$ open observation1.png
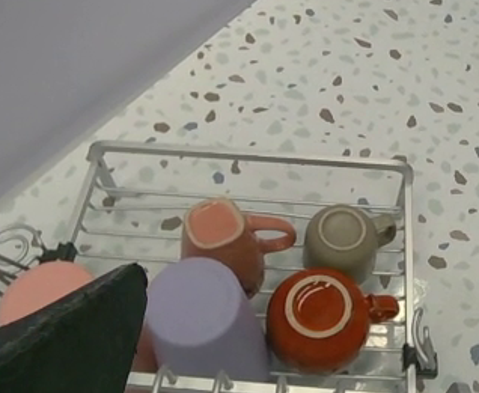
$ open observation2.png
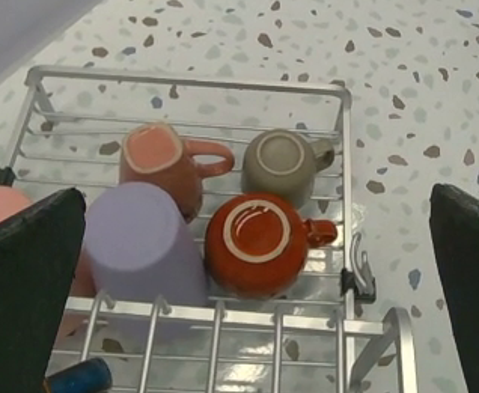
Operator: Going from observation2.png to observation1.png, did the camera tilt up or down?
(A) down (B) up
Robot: B
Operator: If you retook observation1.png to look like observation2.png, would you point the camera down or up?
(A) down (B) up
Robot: A
